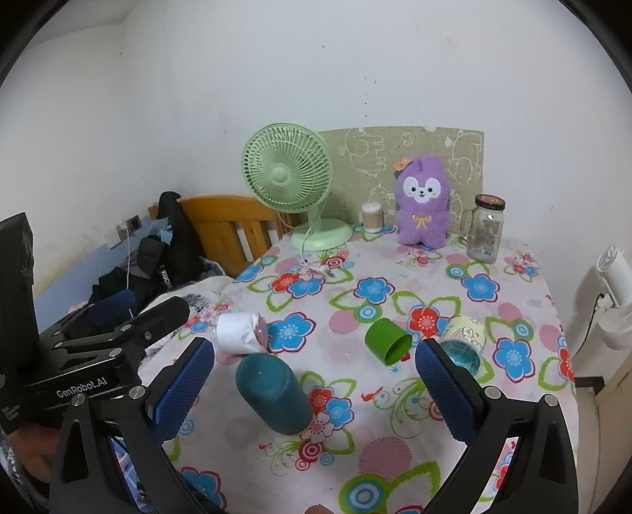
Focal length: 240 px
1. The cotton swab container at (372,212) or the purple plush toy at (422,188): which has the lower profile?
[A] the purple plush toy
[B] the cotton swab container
B
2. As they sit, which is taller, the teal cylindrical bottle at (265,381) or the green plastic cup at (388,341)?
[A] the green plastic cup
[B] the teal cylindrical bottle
B
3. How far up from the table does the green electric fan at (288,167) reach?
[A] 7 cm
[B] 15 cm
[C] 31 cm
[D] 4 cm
C
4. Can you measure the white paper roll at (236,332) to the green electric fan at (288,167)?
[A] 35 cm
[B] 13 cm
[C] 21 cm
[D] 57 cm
A
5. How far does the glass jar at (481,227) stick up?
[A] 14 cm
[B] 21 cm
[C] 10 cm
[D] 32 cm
A
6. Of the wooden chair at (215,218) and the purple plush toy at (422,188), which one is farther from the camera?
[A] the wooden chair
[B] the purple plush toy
A
